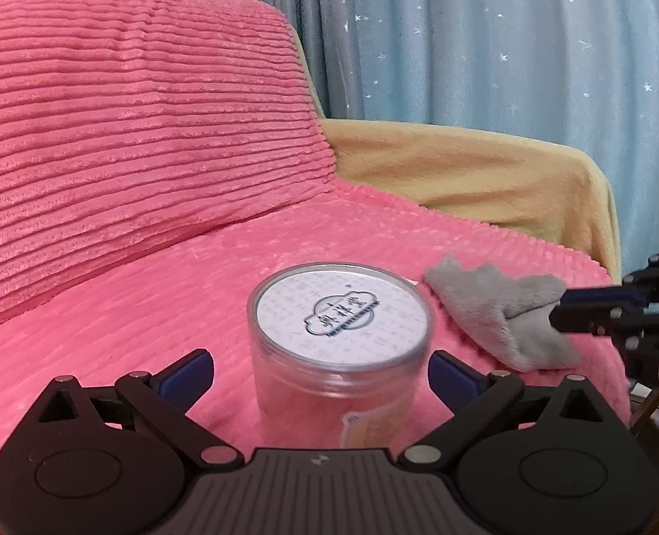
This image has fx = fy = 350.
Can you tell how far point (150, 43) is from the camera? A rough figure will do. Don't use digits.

thirty-three centimetres

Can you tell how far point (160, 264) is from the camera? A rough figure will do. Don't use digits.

thirty-five centimetres

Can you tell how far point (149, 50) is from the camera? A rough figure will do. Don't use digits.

thirty-three centimetres

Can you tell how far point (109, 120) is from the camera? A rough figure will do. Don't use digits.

thirty-one centimetres

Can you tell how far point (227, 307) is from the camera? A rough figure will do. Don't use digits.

twenty-nine centimetres

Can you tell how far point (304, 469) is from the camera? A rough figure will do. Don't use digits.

six centimetres

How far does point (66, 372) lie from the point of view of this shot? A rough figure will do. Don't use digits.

nineteen centimetres

